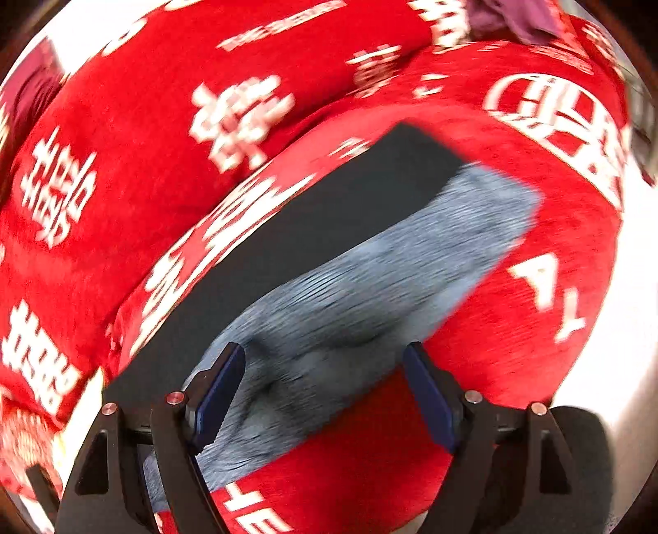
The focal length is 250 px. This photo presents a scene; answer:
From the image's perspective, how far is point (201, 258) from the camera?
348mm

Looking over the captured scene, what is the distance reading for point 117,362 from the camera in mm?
441

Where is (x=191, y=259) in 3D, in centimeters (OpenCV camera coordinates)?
(-21.7, -3.4, 37.8)

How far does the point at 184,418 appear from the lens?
0.07m

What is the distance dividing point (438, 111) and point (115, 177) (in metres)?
0.57

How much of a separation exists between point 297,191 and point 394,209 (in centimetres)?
16.8

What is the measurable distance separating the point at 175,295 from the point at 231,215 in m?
0.15

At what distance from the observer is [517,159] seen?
15.7 cm

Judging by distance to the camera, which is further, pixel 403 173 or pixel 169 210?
pixel 169 210

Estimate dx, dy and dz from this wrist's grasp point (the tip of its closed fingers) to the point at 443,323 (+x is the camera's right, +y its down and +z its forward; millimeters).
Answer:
(70, -11, 6)

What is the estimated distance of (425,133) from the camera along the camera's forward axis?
179 millimetres

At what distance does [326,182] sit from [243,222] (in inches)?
6.77

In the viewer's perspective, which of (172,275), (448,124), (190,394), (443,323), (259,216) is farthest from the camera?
(172,275)

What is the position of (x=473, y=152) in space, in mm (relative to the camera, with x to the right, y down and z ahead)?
(141, -119, 183)

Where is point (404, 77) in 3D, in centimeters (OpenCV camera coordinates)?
(18.0, -44.6, 40.0)

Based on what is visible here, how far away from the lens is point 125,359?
1.234ft

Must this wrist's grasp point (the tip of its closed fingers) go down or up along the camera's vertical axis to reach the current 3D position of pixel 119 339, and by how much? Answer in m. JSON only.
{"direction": "down", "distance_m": 0.102}

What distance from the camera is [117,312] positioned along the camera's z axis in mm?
444

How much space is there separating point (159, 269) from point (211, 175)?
0.22 metres

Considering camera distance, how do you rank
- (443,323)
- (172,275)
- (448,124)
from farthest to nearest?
(172,275) → (448,124) → (443,323)

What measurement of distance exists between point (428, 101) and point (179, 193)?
471mm

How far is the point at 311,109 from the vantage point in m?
0.42

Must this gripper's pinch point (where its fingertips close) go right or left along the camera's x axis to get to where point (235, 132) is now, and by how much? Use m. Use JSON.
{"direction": "left", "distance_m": 0.160}

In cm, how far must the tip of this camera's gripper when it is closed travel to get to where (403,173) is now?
13.6

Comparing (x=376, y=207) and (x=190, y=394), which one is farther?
(x=376, y=207)

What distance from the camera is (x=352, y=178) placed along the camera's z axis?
189 millimetres
